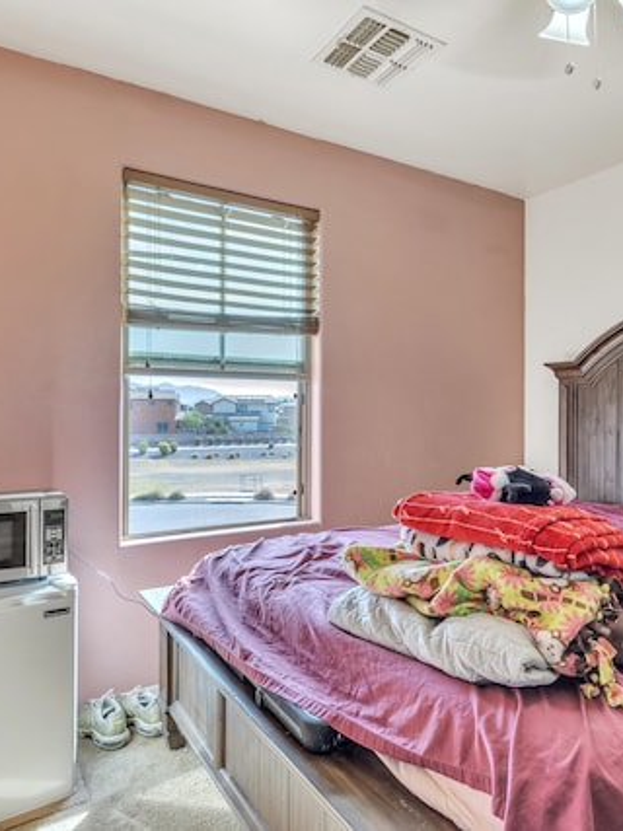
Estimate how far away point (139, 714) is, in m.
2.37
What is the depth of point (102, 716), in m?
2.28
